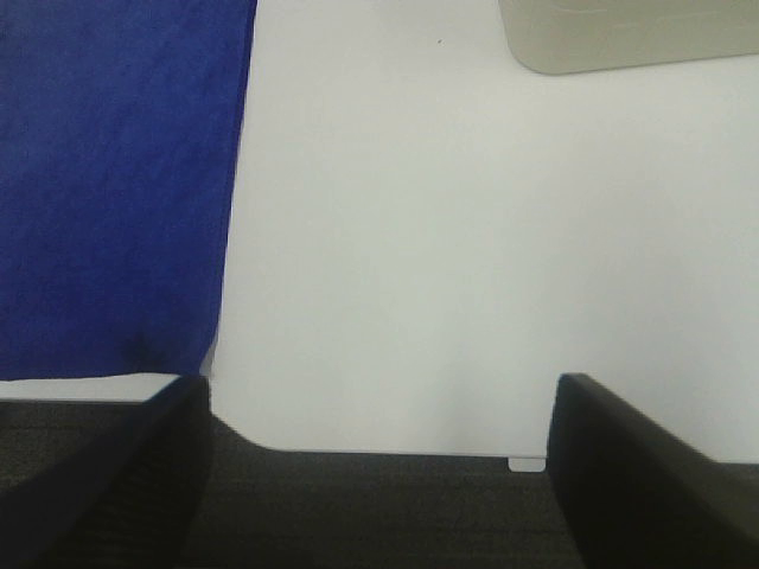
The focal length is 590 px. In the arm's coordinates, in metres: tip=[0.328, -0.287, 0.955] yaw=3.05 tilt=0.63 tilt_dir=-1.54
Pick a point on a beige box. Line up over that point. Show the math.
Beige box: pixel (557, 36)
Spot straight below the gripper: (405, 419)
Offset right in the image: about 0.095 m
Offset up in the image: about 0.223 m
Image right, in the arm's axes = (cos(yaw), sin(yaw)) = (cos(3.05), sin(3.05)) = (-0.996, 0.091)
Image up, in the arm's axes = (-sin(yaw), cos(yaw)) = (-0.091, -0.996)
Move = offset right * image right + offset up * image up = 0.095 * (-0.996, 0.091) + 0.223 * (-0.091, -0.996) = (-0.115, -0.213) m
Goal = tip + move = (0.328, -0.287) + (-0.115, -0.213) = (0.213, -0.500) m
Length of the move = sqrt((-0.115)^2 + (-0.213)^2) = 0.242 m
Already lined up (within 0.02 m)? 0.242 >= 0.02, so no
